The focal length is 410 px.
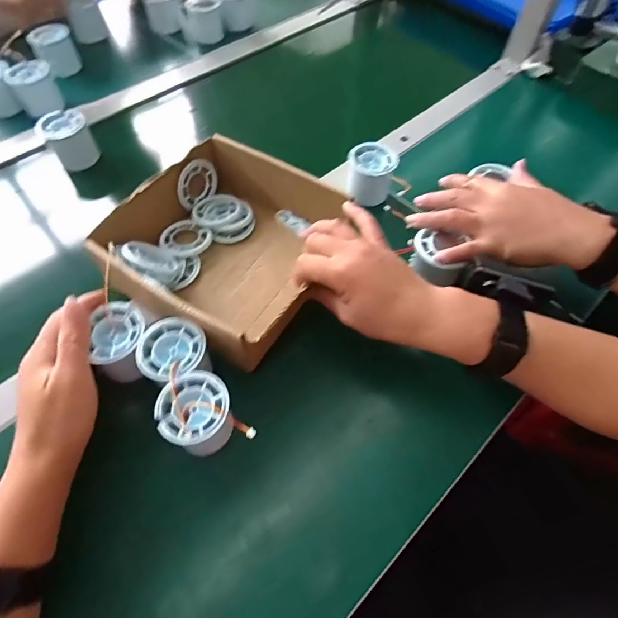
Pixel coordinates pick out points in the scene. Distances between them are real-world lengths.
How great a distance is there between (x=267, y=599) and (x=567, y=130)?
786mm

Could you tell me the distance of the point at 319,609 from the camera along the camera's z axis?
0.39 meters

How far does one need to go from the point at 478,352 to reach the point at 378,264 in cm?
10.5

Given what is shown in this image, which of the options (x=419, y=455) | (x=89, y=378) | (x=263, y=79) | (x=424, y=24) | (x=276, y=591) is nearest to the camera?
(x=89, y=378)

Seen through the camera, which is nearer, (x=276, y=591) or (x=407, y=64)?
(x=276, y=591)

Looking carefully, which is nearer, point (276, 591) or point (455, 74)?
point (276, 591)

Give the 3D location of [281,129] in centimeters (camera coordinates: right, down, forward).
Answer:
(-7.1, -47.2, 108.8)

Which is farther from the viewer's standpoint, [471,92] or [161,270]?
[471,92]

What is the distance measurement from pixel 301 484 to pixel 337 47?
91.5 centimetres

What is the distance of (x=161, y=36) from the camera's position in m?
0.74

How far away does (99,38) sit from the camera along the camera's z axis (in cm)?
69.8

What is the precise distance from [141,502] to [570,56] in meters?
0.84

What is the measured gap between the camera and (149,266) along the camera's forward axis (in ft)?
1.28

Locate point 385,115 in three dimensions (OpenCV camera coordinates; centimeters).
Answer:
(18.4, -46.5, 99.1)

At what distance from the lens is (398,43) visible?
87.4cm

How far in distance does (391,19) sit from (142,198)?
73.1 cm

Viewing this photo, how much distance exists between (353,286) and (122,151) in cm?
100.1

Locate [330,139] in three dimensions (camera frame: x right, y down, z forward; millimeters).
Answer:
(56, -444, 1080)

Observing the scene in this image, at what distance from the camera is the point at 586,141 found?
26.29 inches

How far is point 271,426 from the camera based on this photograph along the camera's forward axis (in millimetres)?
440

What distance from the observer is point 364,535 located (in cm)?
42.2

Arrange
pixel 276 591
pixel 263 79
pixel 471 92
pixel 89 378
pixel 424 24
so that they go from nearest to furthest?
pixel 89 378 < pixel 276 591 < pixel 471 92 < pixel 424 24 < pixel 263 79

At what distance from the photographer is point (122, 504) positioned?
1.118 feet
